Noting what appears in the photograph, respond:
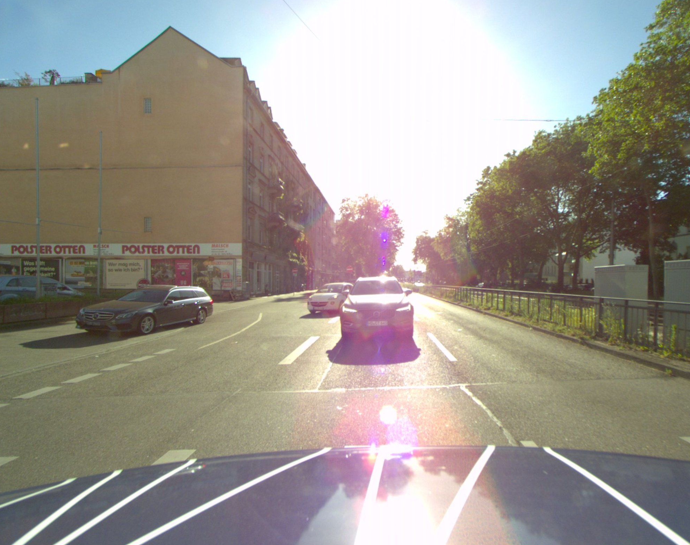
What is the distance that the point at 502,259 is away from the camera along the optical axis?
60.0m

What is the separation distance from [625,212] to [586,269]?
106ft

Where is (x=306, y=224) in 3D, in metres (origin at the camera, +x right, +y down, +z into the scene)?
(-5.40, -7.13, 49.24)

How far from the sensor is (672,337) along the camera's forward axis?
487 cm

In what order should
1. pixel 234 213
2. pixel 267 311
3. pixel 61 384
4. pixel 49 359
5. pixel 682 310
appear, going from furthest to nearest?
pixel 234 213 > pixel 267 311 > pixel 49 359 > pixel 61 384 > pixel 682 310

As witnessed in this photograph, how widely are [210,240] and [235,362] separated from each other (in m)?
23.3

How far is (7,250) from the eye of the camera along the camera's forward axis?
107 ft

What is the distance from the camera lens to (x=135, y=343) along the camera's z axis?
33.2ft

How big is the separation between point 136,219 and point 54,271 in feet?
29.3

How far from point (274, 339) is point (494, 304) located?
1015 cm

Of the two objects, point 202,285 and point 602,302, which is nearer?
point 602,302

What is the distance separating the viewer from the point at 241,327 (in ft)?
41.4

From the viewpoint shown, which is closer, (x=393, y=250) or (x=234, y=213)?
(x=234, y=213)

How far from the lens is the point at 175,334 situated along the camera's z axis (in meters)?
11.6

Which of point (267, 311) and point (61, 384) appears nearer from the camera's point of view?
point (61, 384)

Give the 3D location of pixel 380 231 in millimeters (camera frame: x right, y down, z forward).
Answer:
(7706, -8535, 66649)

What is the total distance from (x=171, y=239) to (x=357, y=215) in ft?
152

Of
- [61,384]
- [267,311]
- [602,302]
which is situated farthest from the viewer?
[267,311]

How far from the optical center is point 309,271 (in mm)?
50663

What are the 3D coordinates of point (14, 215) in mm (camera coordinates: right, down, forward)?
(-28867, -4985, 32453)

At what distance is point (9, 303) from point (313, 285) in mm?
43419

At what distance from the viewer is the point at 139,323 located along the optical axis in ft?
34.7

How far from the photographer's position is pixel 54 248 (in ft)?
103
